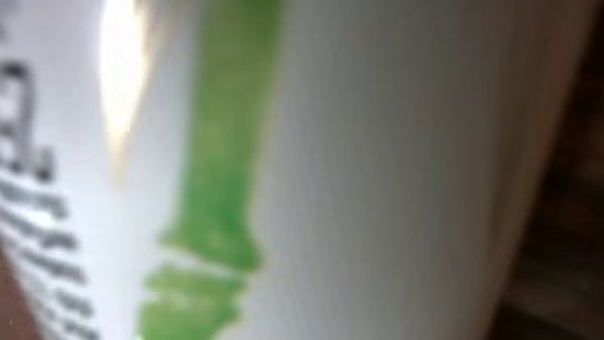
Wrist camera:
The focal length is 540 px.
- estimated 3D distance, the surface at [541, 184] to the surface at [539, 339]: 2.5 cm
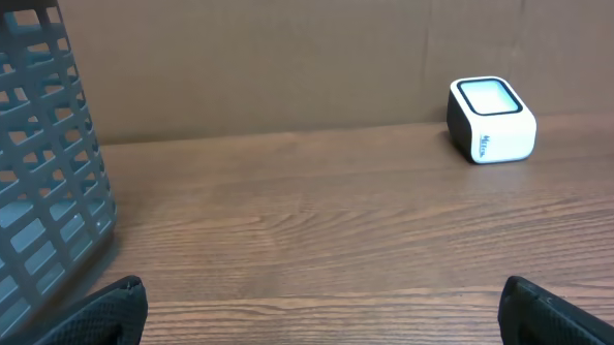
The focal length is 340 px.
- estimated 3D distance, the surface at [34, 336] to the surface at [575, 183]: 51.6 cm
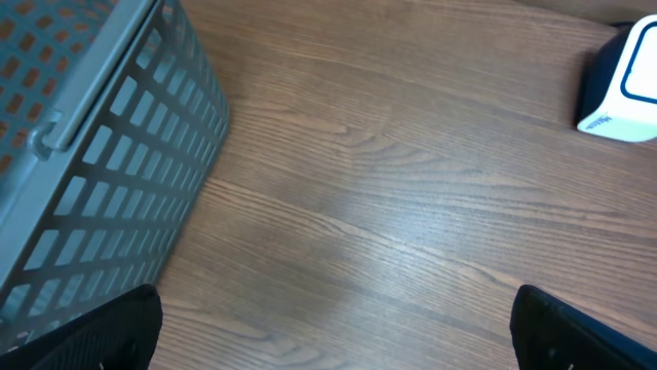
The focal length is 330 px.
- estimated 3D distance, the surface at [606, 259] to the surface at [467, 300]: 18.2 cm
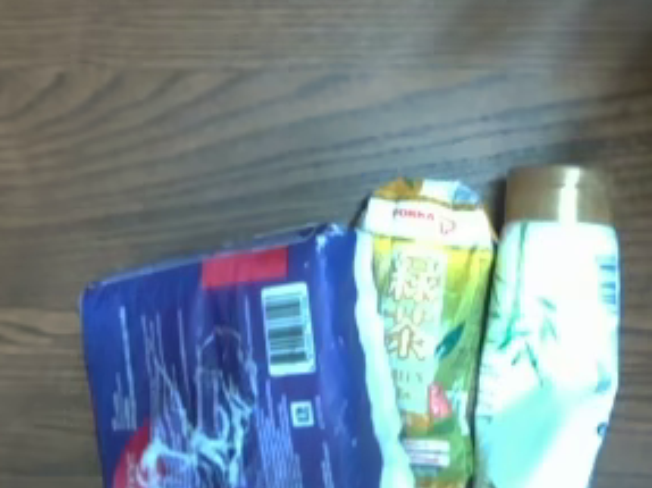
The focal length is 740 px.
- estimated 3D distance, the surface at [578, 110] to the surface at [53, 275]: 27.6 cm
